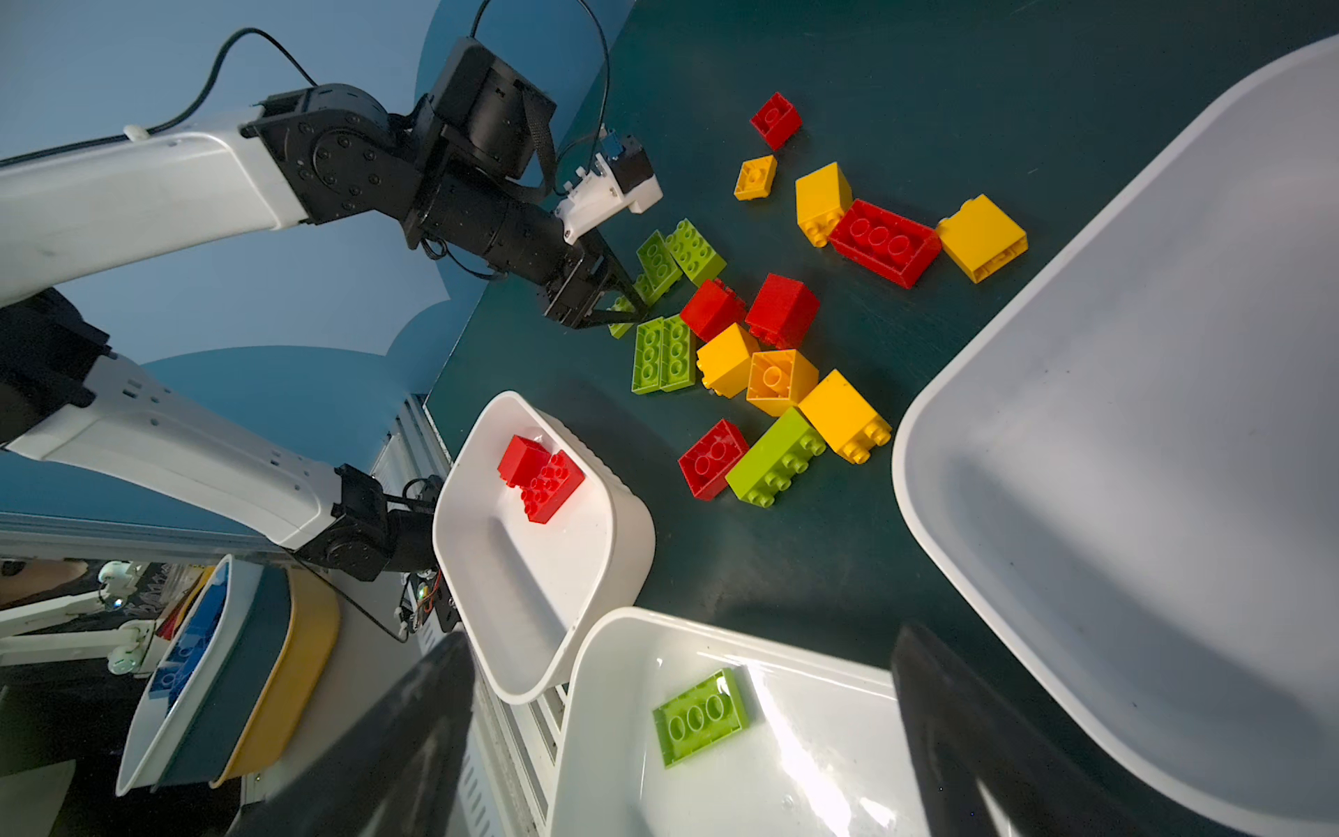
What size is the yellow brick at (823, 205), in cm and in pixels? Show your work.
True size ≈ 4.5 cm
Edges: (809, 174), (834, 227)
Size in pixels = sqrt((834 - 809)^2 + (227 - 174)^2) = 59 px
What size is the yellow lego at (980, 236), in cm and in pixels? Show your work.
True size ≈ 4.0 cm
Edges: (961, 210), (1002, 266)
Size in pixels = sqrt((1002 - 961)^2 + (266 - 210)^2) = 69 px
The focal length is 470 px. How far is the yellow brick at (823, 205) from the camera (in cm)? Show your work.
Distance from the camera = focal length * true size / size in pixels = 470 * 4.5 / 59 = 35.8 cm
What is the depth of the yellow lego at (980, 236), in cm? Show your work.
Distance from the camera = focal length * true size / size in pixels = 470 * 4.0 / 69 = 27.2 cm
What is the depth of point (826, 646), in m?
0.271
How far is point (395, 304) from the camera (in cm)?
71.7
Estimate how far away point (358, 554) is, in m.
0.462
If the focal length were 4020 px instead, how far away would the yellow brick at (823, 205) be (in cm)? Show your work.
Distance from the camera = focal length * true size / size in pixels = 4020 * 4.5 / 59 = 306.6 cm
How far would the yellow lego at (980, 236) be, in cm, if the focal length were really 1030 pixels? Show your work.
Distance from the camera = focal length * true size / size in pixels = 1030 * 4.0 / 69 = 59.7 cm
